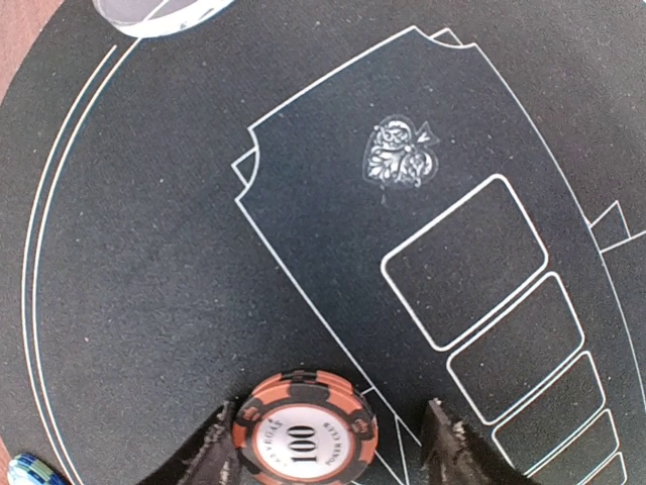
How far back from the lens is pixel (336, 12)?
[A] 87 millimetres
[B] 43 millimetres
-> A
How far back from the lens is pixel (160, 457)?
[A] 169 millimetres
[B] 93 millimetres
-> B
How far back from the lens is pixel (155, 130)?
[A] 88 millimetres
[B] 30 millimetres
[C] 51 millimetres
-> A
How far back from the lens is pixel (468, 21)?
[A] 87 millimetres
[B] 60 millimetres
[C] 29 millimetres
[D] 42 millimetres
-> A
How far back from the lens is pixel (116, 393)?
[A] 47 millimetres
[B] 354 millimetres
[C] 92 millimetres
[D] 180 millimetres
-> C
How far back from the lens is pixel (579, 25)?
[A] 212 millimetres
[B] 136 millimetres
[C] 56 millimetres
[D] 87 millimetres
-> D
